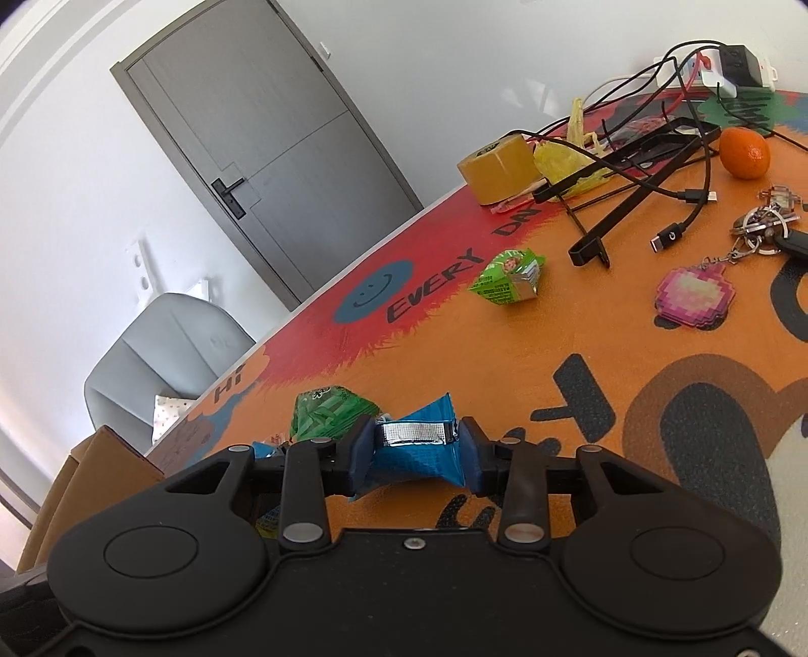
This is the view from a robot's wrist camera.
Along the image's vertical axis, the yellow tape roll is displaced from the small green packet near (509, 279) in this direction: up.
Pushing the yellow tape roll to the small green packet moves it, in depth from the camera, closer
